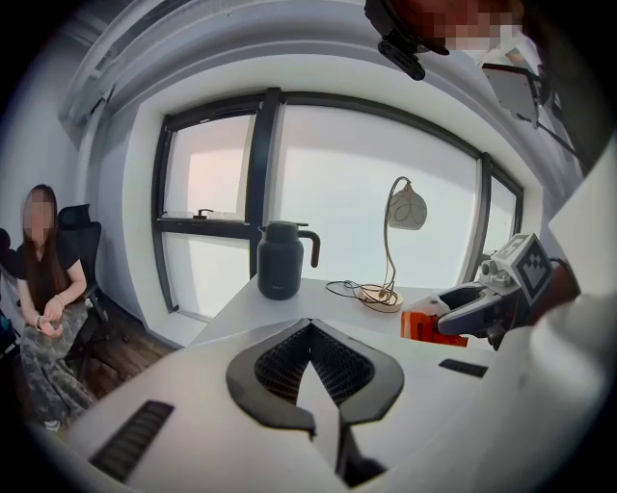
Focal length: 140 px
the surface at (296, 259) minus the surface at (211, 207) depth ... -46.0 cm.
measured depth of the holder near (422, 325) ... 14.8 cm.
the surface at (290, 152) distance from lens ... 78.5 cm.
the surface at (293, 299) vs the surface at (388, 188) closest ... The surface at (293, 299).
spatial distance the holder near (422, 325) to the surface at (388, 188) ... 87.9 cm.
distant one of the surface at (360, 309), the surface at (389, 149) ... The surface at (389, 149).
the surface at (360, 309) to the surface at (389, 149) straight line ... 94.7 cm.
